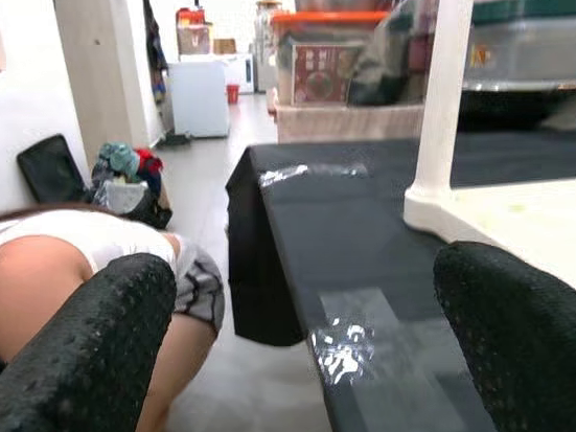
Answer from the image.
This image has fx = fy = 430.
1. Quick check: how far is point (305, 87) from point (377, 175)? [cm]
76.5 centimetres
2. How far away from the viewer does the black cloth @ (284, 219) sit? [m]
0.543 metres
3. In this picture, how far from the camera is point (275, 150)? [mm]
839 millimetres
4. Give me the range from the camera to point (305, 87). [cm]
135.9 centimetres
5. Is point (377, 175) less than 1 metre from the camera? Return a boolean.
true
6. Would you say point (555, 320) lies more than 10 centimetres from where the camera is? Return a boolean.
false
